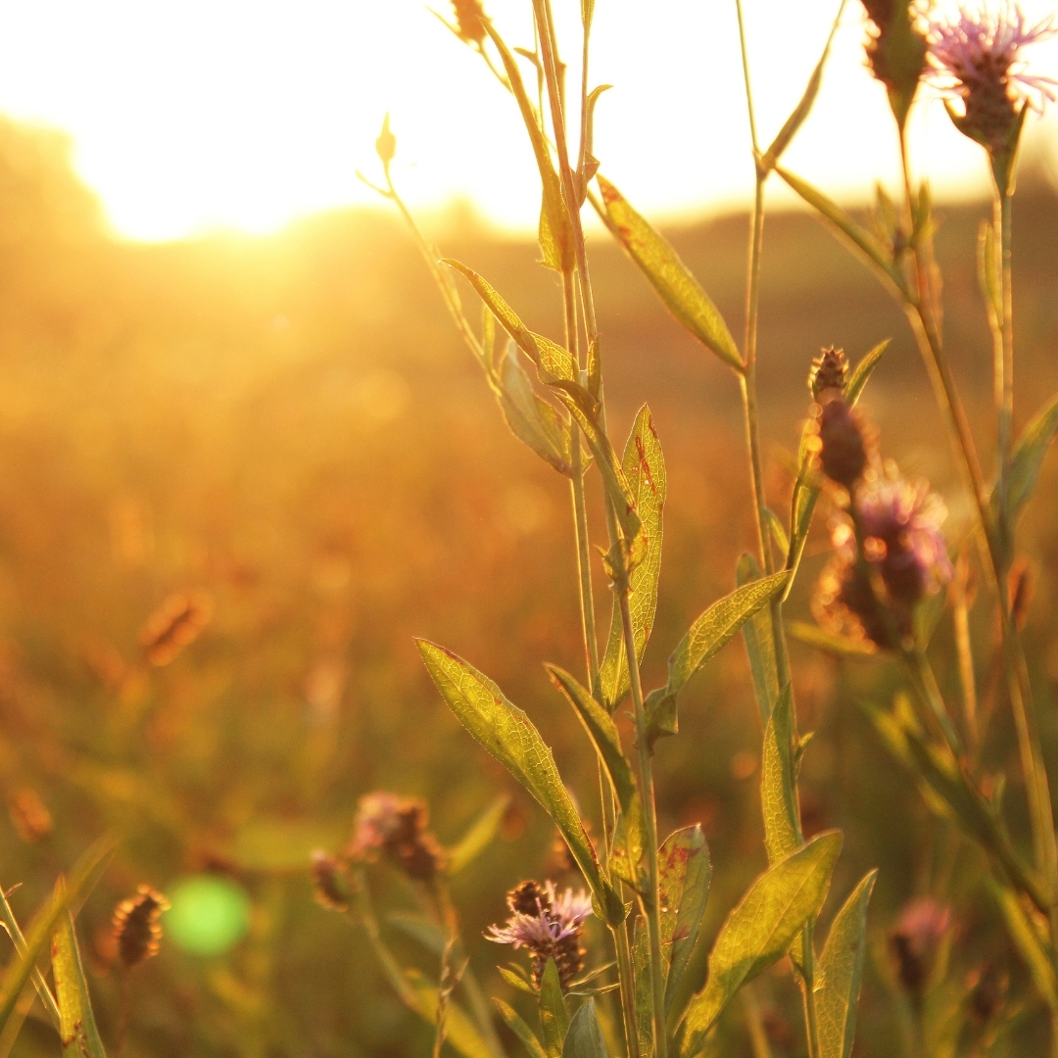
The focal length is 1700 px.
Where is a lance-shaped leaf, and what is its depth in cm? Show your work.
Position in the image: (649, 558)
Edge pixels: (611, 711), (649, 410)
Apparent span = sqrt((649 - 611)**2 + (711 - 410)**2) = 303 px
Actual span ~ 5.7 cm
Distance from the camera = focal length * actual span / apparent span = 1700 * 5.7 / 303 = 32.0 cm
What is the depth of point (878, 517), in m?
0.348
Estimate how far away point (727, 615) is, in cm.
30.9
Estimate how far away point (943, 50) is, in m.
0.345
